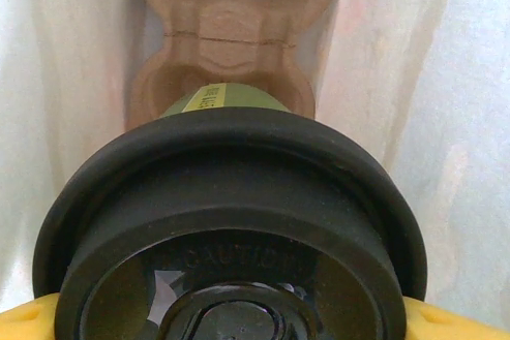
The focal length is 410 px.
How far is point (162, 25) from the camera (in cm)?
23.8
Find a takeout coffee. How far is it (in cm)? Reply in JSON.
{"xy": [229, 187], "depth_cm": 6.7}
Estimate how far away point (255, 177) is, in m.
0.070
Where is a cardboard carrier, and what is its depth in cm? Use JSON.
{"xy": [234, 11], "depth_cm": 21.6}
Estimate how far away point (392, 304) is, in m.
0.071
